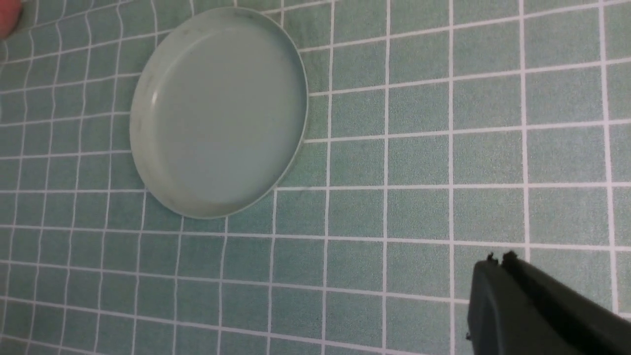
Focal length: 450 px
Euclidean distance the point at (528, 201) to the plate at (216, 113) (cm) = 27.4
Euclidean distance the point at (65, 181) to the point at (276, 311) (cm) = 30.7
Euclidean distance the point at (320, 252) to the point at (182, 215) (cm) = 14.8
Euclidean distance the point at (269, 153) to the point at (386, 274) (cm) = 14.2
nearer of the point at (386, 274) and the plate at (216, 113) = point at (386, 274)
